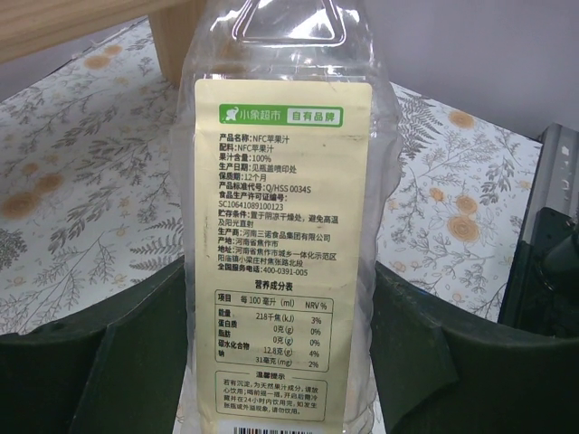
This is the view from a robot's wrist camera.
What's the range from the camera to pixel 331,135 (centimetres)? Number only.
10.1
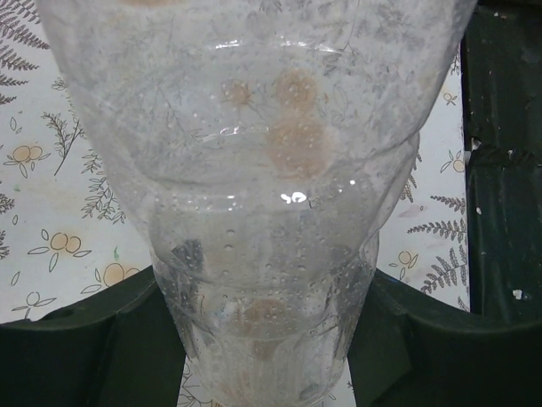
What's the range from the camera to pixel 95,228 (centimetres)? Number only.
19.2
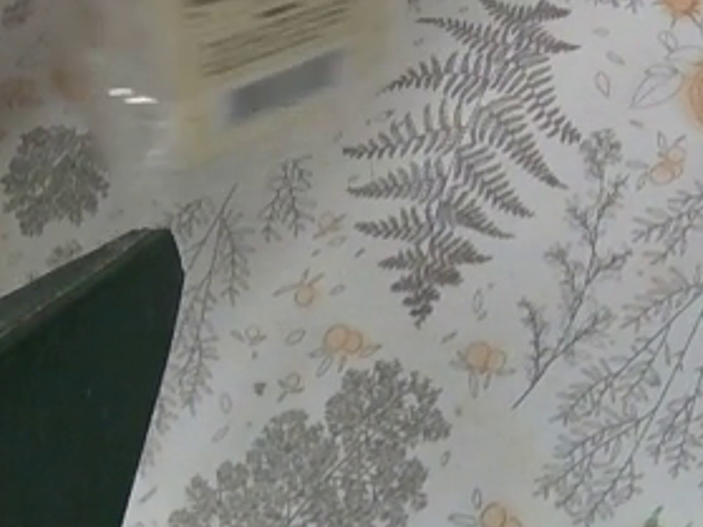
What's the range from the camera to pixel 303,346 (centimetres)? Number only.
42.2
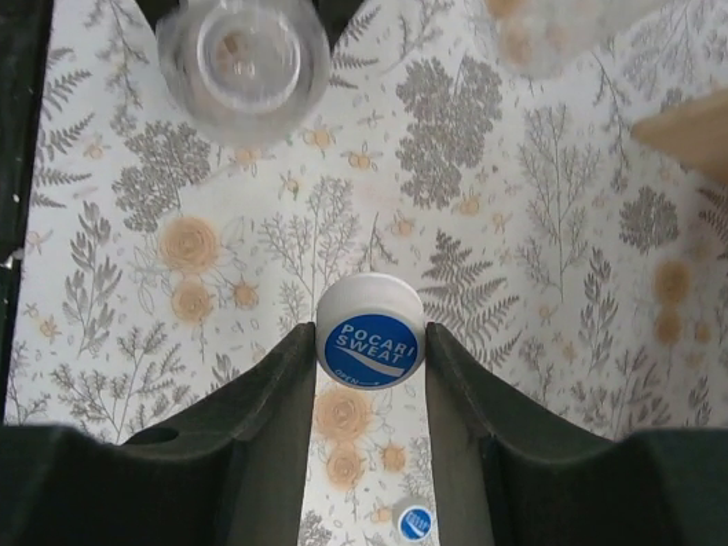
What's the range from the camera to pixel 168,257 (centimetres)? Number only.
39.4
